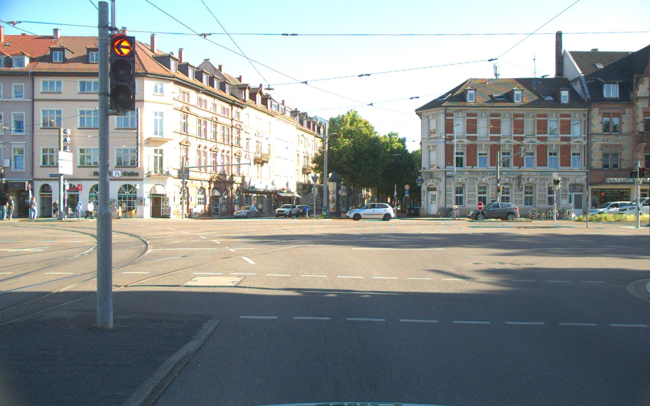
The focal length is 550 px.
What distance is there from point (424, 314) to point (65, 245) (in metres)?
14.0

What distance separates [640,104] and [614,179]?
856 cm

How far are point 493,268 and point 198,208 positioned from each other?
5444cm

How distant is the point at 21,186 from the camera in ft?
183

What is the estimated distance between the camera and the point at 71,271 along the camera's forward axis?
1104 centimetres

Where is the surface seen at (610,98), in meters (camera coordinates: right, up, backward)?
(29.82, 10.29, -58.24)

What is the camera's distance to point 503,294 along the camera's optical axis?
9083mm

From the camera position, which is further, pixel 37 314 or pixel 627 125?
pixel 627 125

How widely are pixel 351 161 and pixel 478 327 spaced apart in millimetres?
64181

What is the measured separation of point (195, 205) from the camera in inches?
2509

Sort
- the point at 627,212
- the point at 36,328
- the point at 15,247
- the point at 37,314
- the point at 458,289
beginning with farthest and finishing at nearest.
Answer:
the point at 627,212 → the point at 15,247 → the point at 458,289 → the point at 37,314 → the point at 36,328

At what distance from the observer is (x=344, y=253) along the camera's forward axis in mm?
15249

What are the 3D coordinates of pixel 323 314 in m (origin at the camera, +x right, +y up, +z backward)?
(-0.09, -1.49, -7.47)

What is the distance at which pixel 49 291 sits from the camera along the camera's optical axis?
28.1 ft

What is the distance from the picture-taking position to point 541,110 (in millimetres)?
58175

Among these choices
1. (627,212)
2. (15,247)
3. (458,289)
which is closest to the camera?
(458,289)

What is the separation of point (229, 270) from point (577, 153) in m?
56.1

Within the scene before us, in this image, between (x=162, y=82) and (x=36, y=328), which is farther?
(x=162, y=82)

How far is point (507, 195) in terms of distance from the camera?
58.3m

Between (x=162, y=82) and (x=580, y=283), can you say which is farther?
(x=162, y=82)

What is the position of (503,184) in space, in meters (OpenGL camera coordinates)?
(18.47, 1.59, -58.25)

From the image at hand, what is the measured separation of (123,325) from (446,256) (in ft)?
32.9

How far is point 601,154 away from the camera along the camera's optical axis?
191 feet
